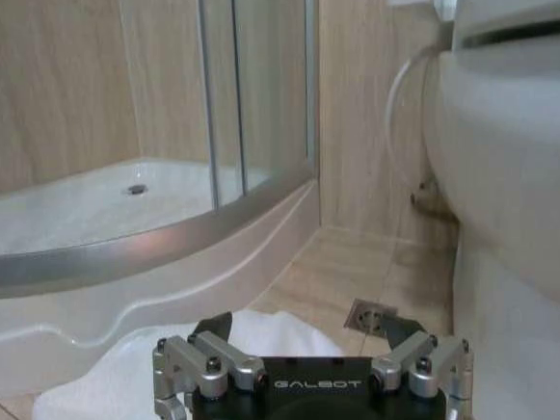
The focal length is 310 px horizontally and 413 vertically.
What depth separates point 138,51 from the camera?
131.9 cm

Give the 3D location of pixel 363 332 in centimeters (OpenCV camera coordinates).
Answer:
(18.5, 20.3, 68.1)

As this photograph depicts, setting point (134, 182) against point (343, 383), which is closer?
point (343, 383)

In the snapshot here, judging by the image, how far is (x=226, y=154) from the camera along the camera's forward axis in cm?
72.6

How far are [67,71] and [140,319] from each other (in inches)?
37.49

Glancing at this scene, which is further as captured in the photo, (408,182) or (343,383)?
(408,182)

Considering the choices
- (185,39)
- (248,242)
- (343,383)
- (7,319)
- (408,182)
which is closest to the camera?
(343,383)

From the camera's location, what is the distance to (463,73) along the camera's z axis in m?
0.363

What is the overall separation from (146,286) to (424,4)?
0.597 metres

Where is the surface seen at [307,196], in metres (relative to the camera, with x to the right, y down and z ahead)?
(0.093, -0.032, 1.029)

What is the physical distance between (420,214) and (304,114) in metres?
0.443

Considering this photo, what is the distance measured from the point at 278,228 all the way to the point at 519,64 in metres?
0.642

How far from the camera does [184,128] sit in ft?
4.250

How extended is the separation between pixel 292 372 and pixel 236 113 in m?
0.621

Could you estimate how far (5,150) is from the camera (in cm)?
106.1

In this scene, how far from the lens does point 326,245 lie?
3.326 ft

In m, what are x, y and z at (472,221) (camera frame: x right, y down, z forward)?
(0.257, 0.011, 0.408)

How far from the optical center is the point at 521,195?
297 mm

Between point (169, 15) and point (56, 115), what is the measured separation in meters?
0.494

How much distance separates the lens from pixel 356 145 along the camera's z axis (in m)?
1.011

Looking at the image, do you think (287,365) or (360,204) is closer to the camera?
(287,365)

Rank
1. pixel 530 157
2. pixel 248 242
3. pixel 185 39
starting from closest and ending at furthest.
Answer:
pixel 530 157
pixel 248 242
pixel 185 39

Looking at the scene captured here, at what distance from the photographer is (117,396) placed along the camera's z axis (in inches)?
16.30
